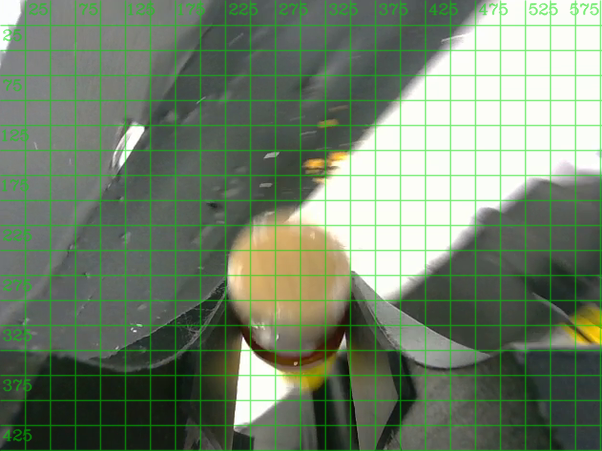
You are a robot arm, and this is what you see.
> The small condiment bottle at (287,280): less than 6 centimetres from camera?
No.
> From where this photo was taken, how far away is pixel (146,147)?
16.4 centimetres.
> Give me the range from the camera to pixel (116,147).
16.2 centimetres.
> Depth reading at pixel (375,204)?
19.8 centimetres.
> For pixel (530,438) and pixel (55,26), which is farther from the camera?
Pixel (55,26).
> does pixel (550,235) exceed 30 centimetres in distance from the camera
No.
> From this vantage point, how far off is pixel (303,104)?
16.5 centimetres.
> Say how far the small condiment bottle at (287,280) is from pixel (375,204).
10.4 centimetres.
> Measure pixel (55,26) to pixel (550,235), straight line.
22.0 centimetres.
